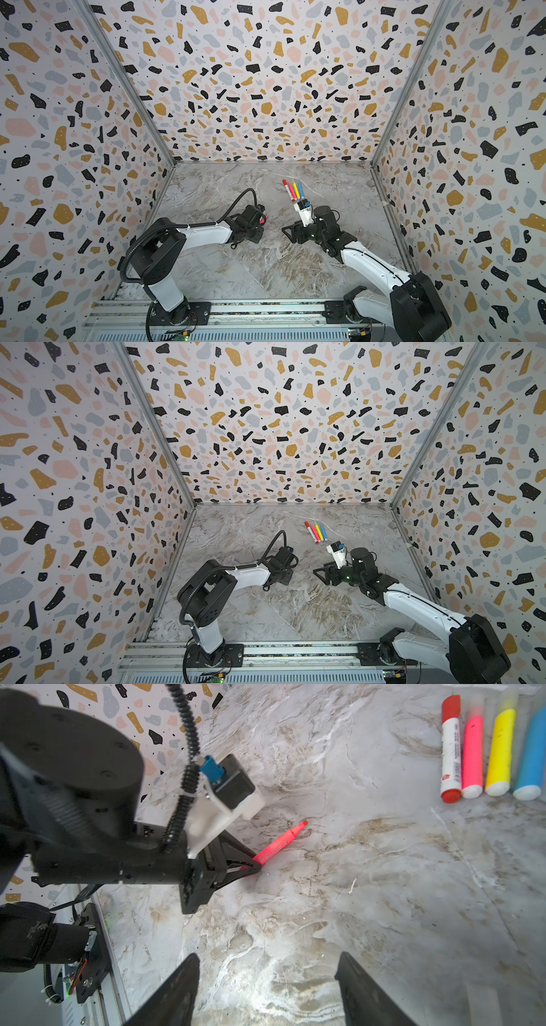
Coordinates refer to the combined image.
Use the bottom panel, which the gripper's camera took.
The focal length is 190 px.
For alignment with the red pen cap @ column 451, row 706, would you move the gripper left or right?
Right.

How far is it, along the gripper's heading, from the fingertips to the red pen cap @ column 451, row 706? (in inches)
The red pen cap @ column 451, row 706 is 9 in ahead.

